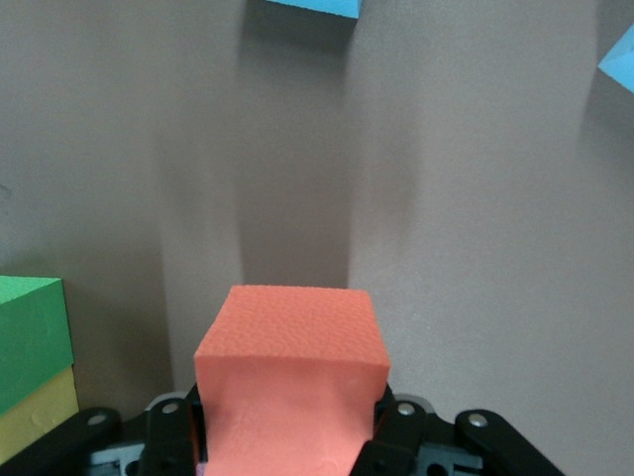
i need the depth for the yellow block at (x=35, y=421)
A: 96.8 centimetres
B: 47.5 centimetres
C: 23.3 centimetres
C
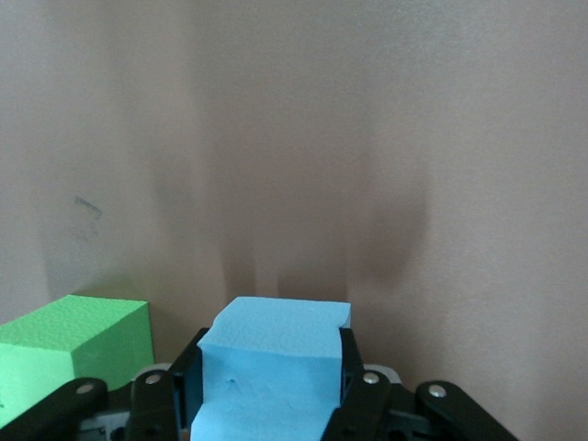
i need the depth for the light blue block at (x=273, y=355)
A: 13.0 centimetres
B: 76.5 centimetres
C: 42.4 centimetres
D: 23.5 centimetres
A
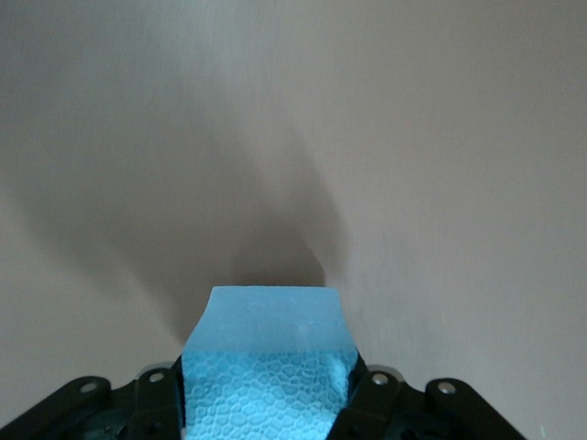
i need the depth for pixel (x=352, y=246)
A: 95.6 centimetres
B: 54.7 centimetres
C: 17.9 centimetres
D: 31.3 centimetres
C
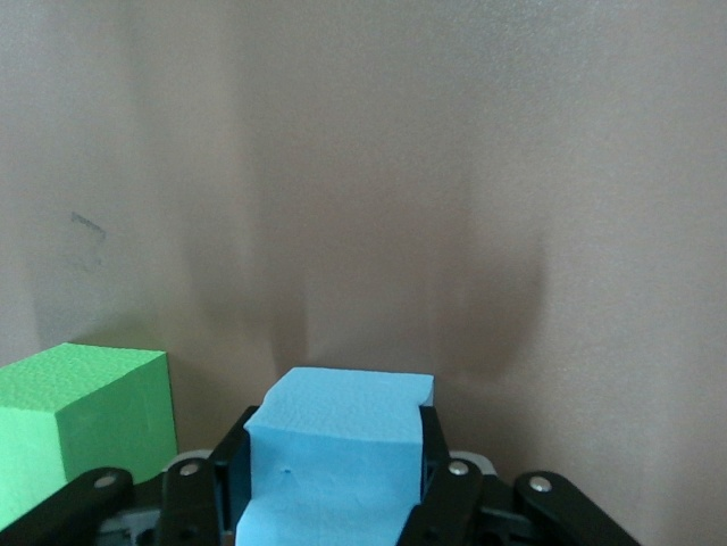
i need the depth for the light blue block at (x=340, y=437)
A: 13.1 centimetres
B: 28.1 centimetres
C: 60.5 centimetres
A
